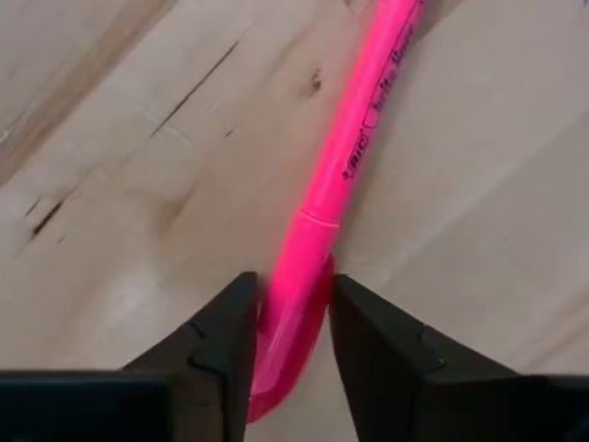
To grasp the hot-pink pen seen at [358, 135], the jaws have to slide right.
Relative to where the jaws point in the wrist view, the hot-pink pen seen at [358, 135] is 4.4 centimeters up.
